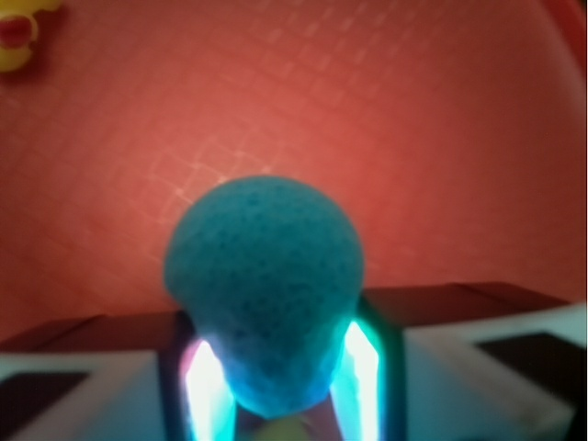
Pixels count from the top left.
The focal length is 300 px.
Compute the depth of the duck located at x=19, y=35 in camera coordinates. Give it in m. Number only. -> 0.065
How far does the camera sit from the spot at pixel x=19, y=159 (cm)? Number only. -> 7.2
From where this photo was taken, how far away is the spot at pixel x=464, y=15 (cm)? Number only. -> 9.6
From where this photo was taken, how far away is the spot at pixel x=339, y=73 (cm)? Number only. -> 8.6
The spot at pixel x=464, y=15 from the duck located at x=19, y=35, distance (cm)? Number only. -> 13.4
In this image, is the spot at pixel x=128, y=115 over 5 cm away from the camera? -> Yes
